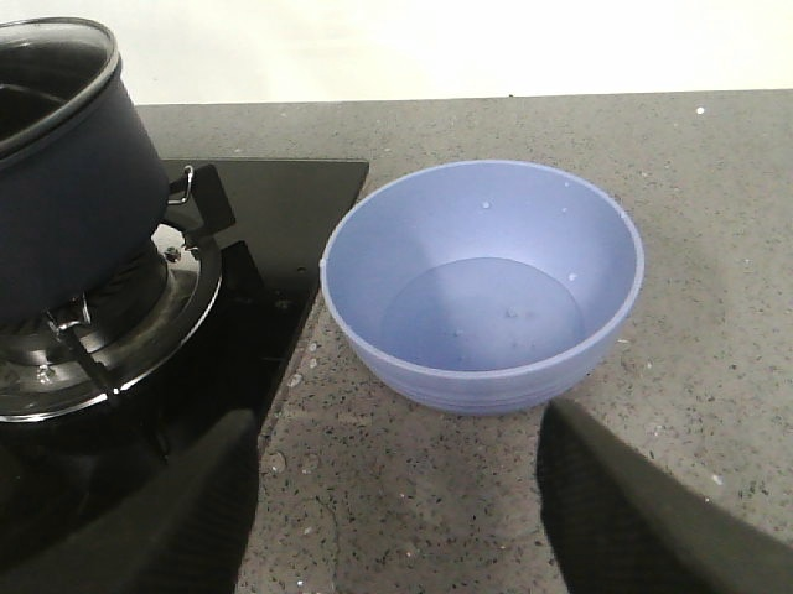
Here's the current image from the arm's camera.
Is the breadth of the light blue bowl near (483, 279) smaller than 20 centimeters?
Yes
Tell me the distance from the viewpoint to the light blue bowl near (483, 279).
34.3 centimeters
